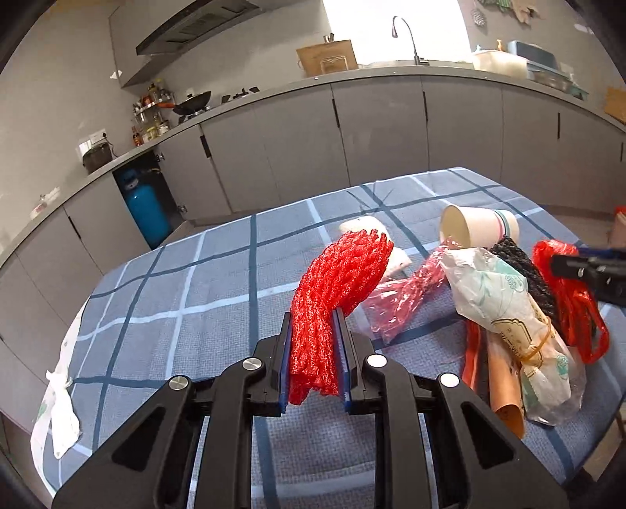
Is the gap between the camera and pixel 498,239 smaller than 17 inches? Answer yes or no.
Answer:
yes
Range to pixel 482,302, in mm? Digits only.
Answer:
115
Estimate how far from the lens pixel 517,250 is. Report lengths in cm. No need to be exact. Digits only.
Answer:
14
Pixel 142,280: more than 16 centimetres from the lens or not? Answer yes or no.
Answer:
yes
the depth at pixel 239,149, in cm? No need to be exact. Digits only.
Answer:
126
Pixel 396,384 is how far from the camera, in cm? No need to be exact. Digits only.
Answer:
6
